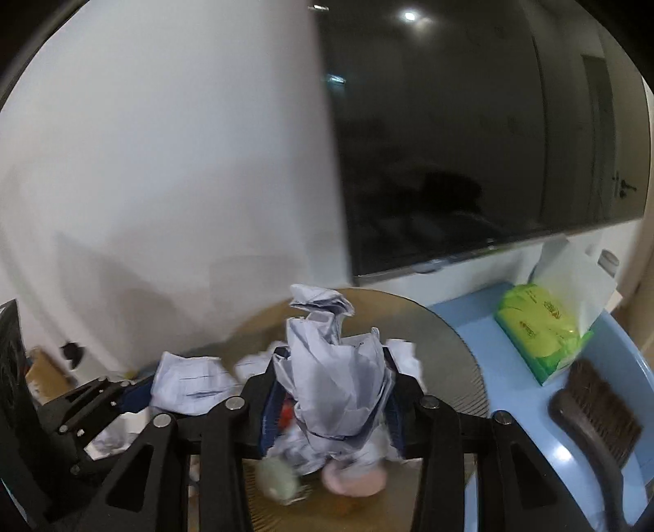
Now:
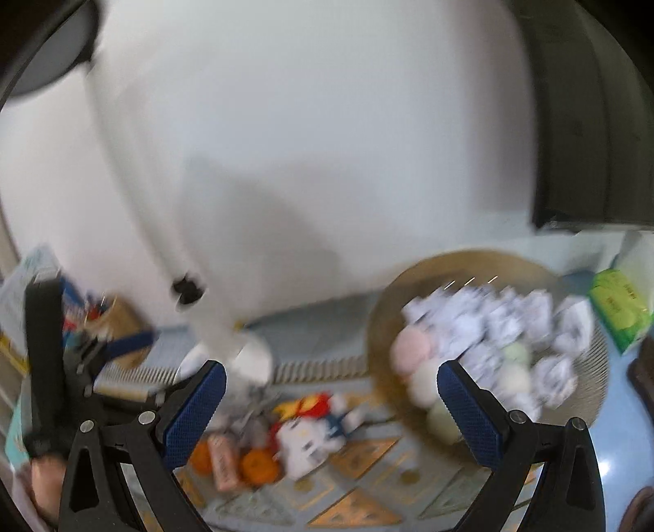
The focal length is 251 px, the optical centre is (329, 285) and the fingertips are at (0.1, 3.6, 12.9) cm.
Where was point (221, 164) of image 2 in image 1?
[75, 237]
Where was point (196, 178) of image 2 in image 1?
[62, 250]
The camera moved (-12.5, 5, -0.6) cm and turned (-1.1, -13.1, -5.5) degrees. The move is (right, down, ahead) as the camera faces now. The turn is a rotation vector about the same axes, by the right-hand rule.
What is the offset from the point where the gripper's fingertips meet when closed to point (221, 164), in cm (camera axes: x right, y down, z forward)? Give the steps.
In image 1: (75, 237)
Lens distortion: too large to triangulate
Estimated depth ≈ 23.8 cm
Right of the camera ≈ -12.1 cm
Down from the camera ≈ -13.5 cm
From the fingertips = (right, down, depth) − fingertips = (-12.1, -13.5, 23.8) − (0.1, 3.6, 12.9) = (-12.2, -17.1, 10.9) cm
Is that point where the fingertips would close? no
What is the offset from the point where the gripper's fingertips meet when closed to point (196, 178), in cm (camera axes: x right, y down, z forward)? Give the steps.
In image 1: (62, 250)
Lens distortion: too large to triangulate
Estimated depth ≈ 24.5 cm
Right of the camera ≈ -15.6 cm
Down from the camera ≈ -12.6 cm
From the fingertips = (right, down, depth) − fingertips = (-15.6, -12.6, 24.5) − (0.1, 3.6, 12.9) = (-15.7, -16.2, 11.6) cm
Is that point where the fingertips would close? no
